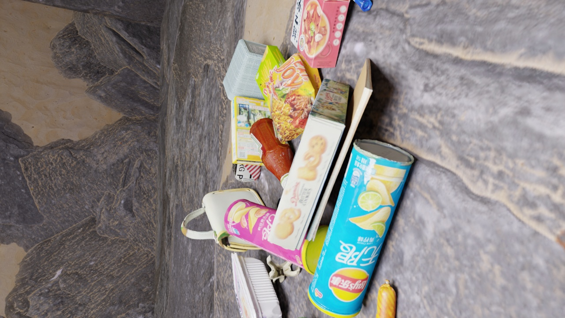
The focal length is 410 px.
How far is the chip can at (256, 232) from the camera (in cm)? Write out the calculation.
Edges: (223, 219), (321, 250)
Actual size across the view ~ 16.2 cm
Size in the image = sqrt((321 - 223)**2 + (250 - 219)**2) = 103 px
Distance = focal length * actual size / size in the image = 410 * 16.2 / 103 = 64.5 cm
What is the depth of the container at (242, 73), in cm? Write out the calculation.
Edges: (243, 39), (243, 96)
Actual size across the view ~ 12.4 cm
Size in the image = 96 - 39 = 57 px
Distance = focal length * actual size / size in the image = 410 * 12.4 / 57 = 89.2 cm
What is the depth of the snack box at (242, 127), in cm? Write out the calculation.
Edges: (251, 97), (247, 164)
Actual size across the view ~ 13.8 cm
Size in the image = sqrt((251 - 247)**2 + (164 - 97)**2) = 67 px
Distance = focal length * actual size / size in the image = 410 * 13.8 / 67 = 84.4 cm
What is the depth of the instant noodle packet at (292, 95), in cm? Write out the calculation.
Edges: (303, 57), (275, 134)
Actual size across the view ~ 13.6 cm
Size in the image = sqrt((303 - 275)**2 + (134 - 57)**2) = 82 px
Distance = focal length * actual size / size in the image = 410 * 13.6 / 82 = 68.0 cm
